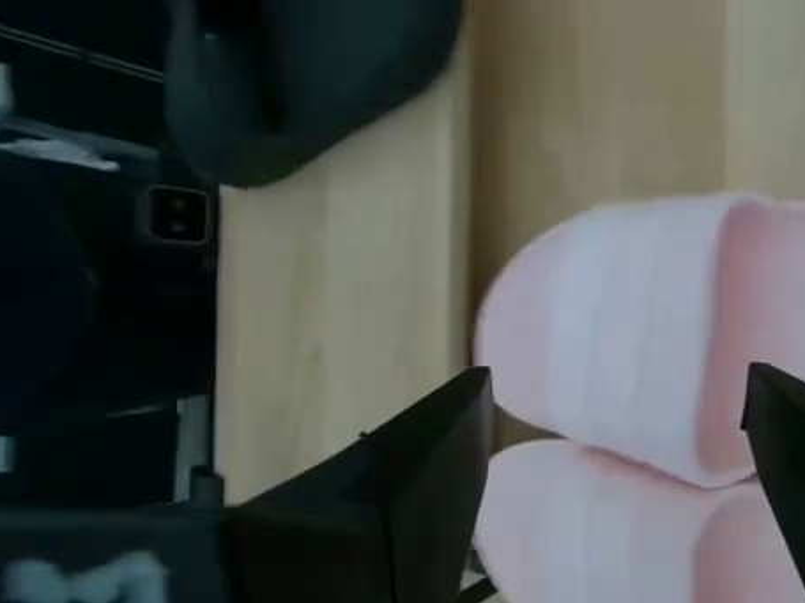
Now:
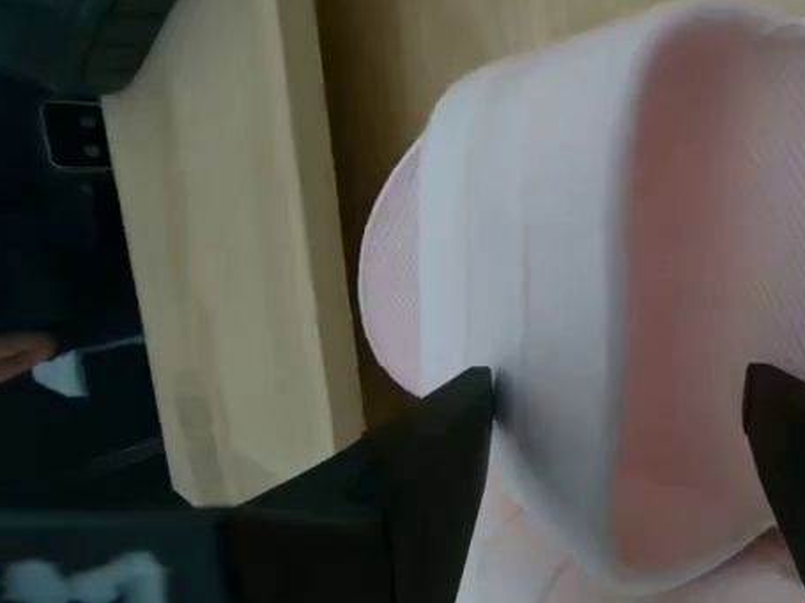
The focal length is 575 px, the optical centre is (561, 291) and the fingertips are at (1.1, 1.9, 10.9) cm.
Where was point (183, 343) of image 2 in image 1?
[278, 384]
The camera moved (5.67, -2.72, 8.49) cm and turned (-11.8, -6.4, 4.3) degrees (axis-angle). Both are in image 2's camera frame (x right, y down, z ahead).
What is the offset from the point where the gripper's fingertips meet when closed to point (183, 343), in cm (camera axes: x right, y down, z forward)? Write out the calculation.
Same point in image 1: (278, 384)
Lens distortion: small
With the camera's turn undone = (278, 384) rotated by (11.8, 6.4, -4.3) degrees = (360, 281)
Parallax in x = 360 - 183 = 177 px
Pixels from centre = 360 - 561 = -201 px
Depth = (focal length × move right - pixels from centre × move ahead) / parallax = (575 × 5.67 - (-201) × 8.49) / 177 = (3260.25 - (-1706.49)) / 177 = 4966.74 / 177 = 28.1 cm
Right of the camera ≈ -18.7 cm
Down from the camera ≈ 2.6 cm
From the fingertips = (right, down, depth) - fingertips = (-18.7, 2.6, 28.1) - (1.1, 1.9, 10.9) = (-19.8, 0.7, 17.2) cm
Between the fingers? no
